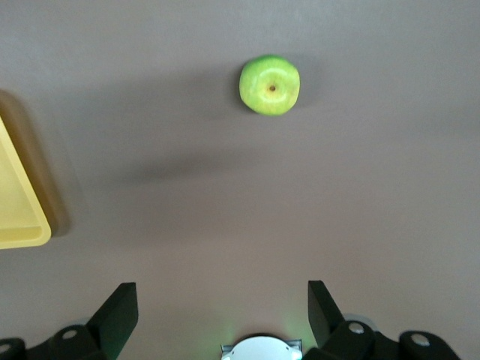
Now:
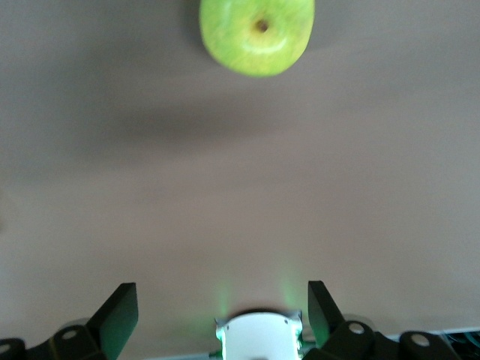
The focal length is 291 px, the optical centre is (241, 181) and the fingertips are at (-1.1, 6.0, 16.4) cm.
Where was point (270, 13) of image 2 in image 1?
[277, 82]
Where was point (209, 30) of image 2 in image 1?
[245, 89]
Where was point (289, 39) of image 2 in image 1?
[286, 95]
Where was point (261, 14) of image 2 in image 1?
[272, 82]
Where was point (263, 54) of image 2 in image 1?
[273, 102]
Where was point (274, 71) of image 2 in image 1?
[279, 111]
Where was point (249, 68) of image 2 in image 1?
[265, 109]
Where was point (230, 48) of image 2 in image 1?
[255, 98]
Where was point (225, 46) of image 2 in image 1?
[253, 97]
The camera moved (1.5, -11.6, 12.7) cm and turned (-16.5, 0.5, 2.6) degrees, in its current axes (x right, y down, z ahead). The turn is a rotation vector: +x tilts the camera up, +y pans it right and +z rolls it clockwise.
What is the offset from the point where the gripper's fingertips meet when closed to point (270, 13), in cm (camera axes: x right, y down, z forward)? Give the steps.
Match in image 1: (277, 82)
Lens distortion: small
Corrected for the turn = (277, 82) rotated by (16.5, -0.5, -2.6) degrees = (273, -27)
Disparity in y = -27 - 13 = -40 px
Pixels from centre = -27 - 181 = -208 px
Depth = (focal length * move down - pixels from centre * move ahead) / disparity = (291 * (-11.6) - (-208) * 12.7) / (-40) = (-3375.6 - (-2641.6)) / (-40) = -734 / (-40) = 18.4 cm
Right of the camera = (x - centre x) * depth / focal length = (270 - 241) * 18.4 / 291 = 1.8 cm
Down from the camera = (y - centre y) * depth / focal length = (13 - 181) * 18.4 / 291 = -10.6 cm
From the fingertips = (right, down, depth) - fingertips = (1.8, -10.6, 18.4) - (-1.1, 6.0, 16.4) = (2.9, -16.6, 2.0) cm
Between the fingers? no
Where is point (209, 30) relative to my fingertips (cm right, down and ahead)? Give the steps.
Match in image 1: (245, 89)
Lens distortion: small
Corrected for the turn = (245, 89) rotated by (16.5, -0.5, -2.6) degrees = (236, -16)
Disparity in y = -16 - 30 = -46 px
Pixels from centre = -16 - 181 = -197 px
Depth = (focal length * move down - pixels from centre * move ahead) / disparity = (291 * (-11.6) - (-197) * 12.7) / (-46) = (-3375.6 - (-2501.9)) / (-46) = -873.7 / (-46) = 19.0 cm
Right of the camera = (x - centre x) * depth / focal length = (209 - 241) * 19.0 / 291 = -2.1 cm
Down from the camera = (y - centre y) * depth / focal length = (30 - 181) * 19.0 / 291 = -9.9 cm
From the fingertips = (right, down, depth) - fingertips = (-2.1, -9.9, 19.0) - (-1.1, 6.0, 16.4) = (-1.0, -15.9, 2.6) cm
Between the fingers? no
